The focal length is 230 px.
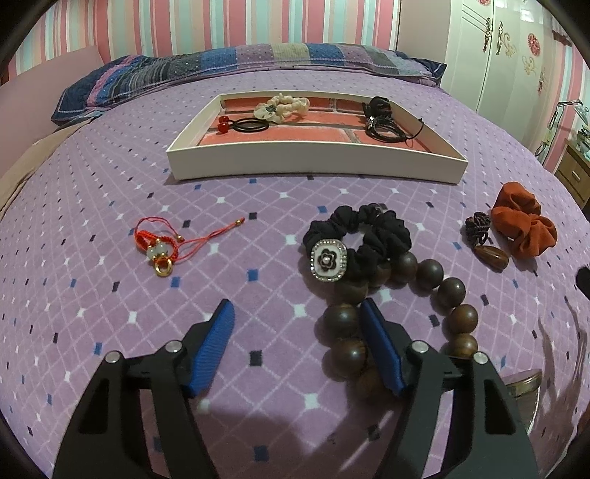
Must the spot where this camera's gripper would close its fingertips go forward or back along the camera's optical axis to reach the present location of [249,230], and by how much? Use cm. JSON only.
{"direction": "forward", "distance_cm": 2.4}

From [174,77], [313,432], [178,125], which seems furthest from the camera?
[174,77]

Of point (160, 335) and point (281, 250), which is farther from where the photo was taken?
point (281, 250)

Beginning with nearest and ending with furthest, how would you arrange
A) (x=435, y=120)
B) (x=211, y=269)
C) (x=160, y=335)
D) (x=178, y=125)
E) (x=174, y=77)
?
(x=160, y=335) < (x=211, y=269) < (x=178, y=125) < (x=435, y=120) < (x=174, y=77)

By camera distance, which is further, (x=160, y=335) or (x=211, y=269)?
(x=211, y=269)

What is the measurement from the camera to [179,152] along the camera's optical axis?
17.5 cm

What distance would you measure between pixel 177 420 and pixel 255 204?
0.15 meters

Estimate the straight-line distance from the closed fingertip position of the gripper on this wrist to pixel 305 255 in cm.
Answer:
2.9

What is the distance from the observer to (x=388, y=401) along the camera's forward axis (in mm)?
83

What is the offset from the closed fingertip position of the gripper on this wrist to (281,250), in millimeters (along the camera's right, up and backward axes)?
(-8, 30, -13)

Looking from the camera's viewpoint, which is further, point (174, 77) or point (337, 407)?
point (174, 77)

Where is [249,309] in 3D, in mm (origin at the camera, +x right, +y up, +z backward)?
(-25, -36, -116)

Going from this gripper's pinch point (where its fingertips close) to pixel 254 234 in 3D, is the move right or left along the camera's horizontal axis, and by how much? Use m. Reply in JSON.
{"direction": "left", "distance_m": 0.027}

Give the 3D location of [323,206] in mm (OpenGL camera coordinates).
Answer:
(22, 27, -173)

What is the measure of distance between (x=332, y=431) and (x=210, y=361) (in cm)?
6.3

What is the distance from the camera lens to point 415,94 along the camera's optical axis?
1.893 feet

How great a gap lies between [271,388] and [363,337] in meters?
0.05

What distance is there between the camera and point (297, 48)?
0.74 m

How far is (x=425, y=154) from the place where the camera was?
0.618ft

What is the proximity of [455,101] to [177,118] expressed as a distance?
1.14m

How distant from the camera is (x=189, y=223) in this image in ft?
0.52

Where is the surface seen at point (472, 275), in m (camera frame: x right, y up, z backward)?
(0.131, -0.025, -0.130)

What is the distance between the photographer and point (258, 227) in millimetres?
157

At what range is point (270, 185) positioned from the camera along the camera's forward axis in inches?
7.58

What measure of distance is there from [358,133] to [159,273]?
291mm

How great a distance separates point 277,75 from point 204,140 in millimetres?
600

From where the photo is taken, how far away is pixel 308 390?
8.9 cm
